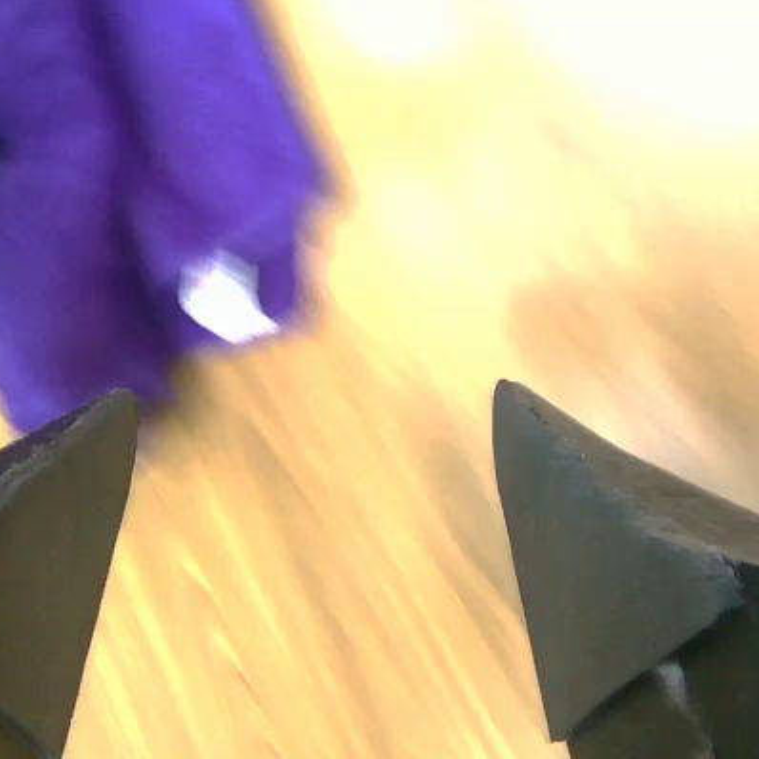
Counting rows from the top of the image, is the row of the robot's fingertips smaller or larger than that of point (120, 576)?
Smaller
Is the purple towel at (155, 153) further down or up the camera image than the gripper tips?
Up
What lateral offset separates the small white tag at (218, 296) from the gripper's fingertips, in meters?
Left by 0.035 meters
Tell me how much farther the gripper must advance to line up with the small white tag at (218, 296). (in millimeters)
83 millimeters
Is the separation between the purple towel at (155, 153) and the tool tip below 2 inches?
No
